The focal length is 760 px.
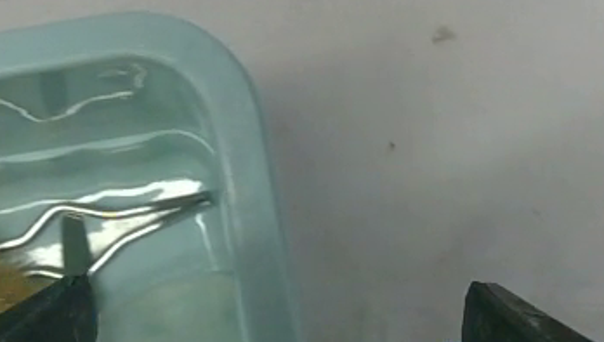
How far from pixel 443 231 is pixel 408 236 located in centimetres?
1.5

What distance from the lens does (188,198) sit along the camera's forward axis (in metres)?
0.324

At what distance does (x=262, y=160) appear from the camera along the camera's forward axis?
182mm

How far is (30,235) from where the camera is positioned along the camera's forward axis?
0.321 metres

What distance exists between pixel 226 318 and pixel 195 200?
0.052 meters

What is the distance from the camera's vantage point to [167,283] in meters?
0.322

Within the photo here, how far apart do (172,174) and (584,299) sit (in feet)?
0.611

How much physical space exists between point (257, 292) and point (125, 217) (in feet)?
0.516

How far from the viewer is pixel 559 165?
1.080 feet

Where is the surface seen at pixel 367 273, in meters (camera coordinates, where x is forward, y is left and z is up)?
(0.324, -0.028, -0.044)

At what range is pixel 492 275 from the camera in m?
0.326

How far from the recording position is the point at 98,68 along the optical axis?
0.192 meters

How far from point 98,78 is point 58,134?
0.387 feet

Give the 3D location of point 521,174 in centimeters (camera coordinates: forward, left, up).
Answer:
(32.8, -9.5, -0.2)

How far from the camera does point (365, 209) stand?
326 mm

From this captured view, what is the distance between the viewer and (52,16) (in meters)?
0.326

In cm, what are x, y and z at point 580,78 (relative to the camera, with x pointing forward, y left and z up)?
(33.1, -12.1, 4.0)

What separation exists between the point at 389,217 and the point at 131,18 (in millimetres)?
172
